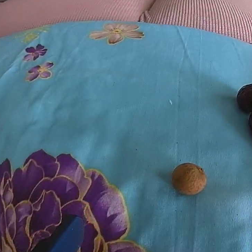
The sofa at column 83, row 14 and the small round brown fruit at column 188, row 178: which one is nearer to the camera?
the small round brown fruit
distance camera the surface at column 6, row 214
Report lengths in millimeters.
about 147 mm
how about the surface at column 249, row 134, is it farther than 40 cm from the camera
nope
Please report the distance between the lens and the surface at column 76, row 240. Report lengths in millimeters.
about 96 mm
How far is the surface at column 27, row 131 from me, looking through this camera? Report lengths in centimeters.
about 20.5 cm
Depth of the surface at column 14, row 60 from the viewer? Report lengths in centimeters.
about 29.6 cm
